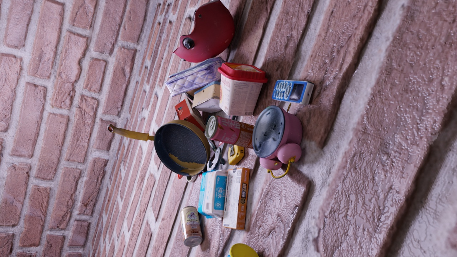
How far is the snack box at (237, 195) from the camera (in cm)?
84.6
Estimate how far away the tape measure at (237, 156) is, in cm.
90.1
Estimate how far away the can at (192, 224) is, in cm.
102.1
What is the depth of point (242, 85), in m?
0.821
